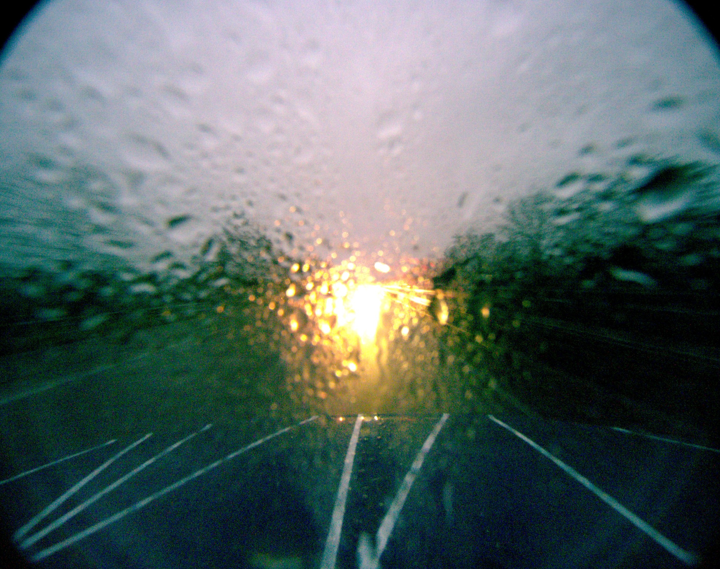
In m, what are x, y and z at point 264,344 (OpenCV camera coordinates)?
(-2.85, 1.69, 7.47)

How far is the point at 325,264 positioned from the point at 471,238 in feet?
111

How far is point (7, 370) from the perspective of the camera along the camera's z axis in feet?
18.8

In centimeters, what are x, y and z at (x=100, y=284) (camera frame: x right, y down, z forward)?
(-3587, -40, 3472)

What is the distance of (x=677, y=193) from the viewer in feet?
59.0

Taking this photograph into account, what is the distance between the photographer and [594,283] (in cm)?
2130

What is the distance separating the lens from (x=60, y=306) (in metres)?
25.5

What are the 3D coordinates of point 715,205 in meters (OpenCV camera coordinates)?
(23.49, -5.41, 16.75)

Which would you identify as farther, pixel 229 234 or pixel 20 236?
pixel 229 234

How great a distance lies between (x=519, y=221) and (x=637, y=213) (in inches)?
389

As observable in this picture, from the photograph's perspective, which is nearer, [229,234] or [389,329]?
[389,329]

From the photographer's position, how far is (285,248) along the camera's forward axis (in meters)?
35.4

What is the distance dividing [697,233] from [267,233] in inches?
1561

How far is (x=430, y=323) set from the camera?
10.5 meters

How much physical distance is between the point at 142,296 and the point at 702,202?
6088 centimetres

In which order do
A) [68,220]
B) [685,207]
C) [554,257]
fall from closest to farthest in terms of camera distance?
[68,220] < [685,207] < [554,257]

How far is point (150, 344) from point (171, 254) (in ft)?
135

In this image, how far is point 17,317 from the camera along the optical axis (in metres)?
18.7

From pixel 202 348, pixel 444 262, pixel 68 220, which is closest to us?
pixel 202 348

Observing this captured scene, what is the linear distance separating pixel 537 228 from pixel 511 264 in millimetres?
7856

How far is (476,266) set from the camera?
5154 centimetres

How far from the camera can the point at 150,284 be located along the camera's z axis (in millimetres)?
41148

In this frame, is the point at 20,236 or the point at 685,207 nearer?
the point at 20,236
